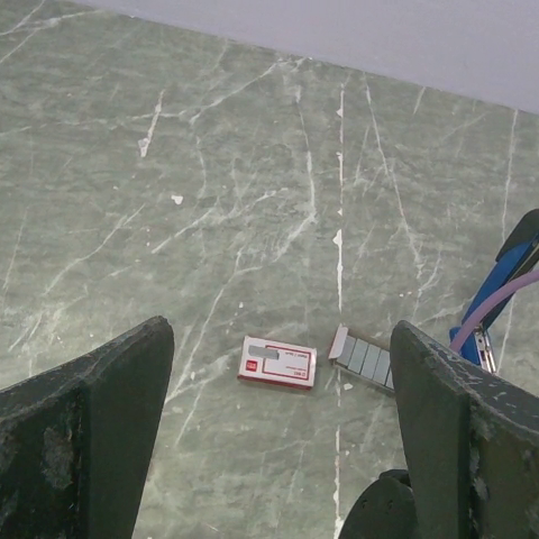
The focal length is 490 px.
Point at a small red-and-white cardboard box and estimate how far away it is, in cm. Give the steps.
Location: (279, 364)
Edge pixels: (242, 357), (315, 369)
Apparent span = sqrt((315 - 242)^2 + (369 - 357)^2) = 74 px
Real span: about 6.8 cm
Depth = focal length * real span / apparent span = 490 * 6.8 / 74 = 45.0 cm
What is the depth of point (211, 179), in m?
0.537
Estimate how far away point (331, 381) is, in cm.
46.2
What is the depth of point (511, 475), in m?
0.065
